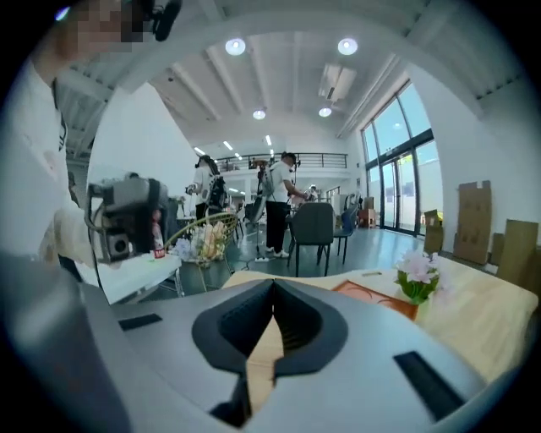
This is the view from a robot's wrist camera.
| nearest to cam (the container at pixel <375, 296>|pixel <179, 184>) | The container at pixel <375, 296>. |
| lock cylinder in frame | NO. |
